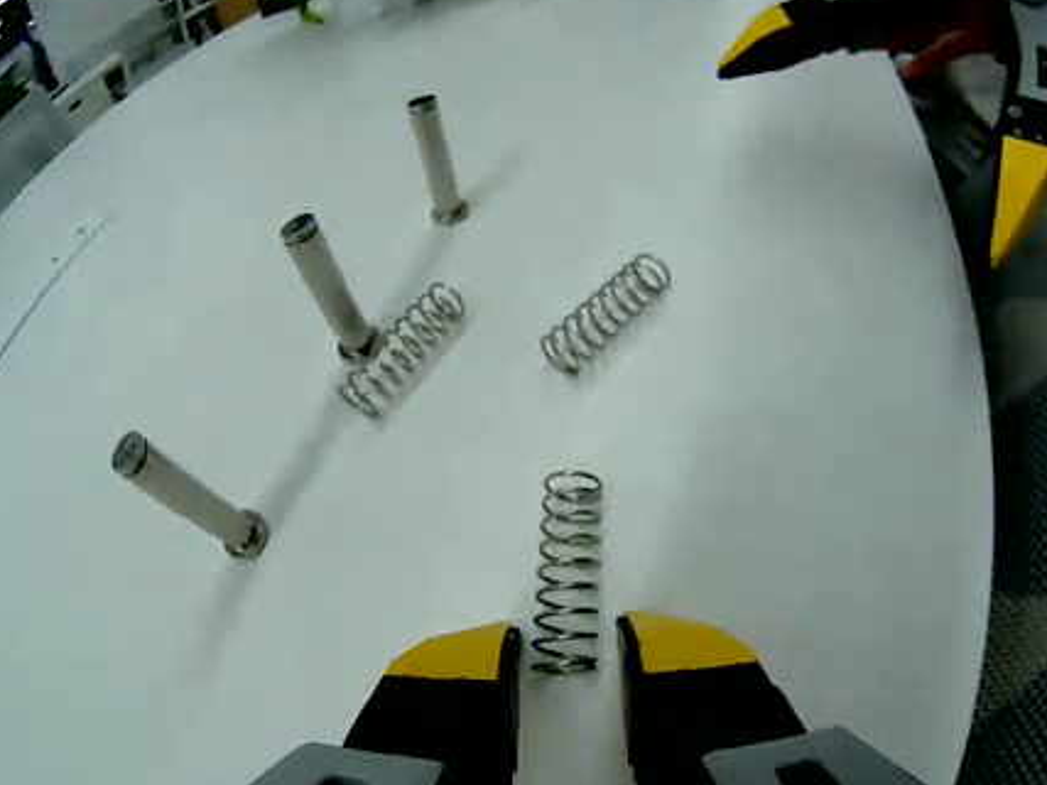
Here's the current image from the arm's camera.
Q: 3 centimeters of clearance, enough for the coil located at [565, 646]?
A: Yep.
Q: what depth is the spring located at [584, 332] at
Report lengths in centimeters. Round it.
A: 17 centimeters.
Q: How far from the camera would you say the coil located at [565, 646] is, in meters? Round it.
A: 0.12 meters.
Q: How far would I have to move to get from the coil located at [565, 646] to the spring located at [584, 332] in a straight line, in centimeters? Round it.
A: 10 centimeters.
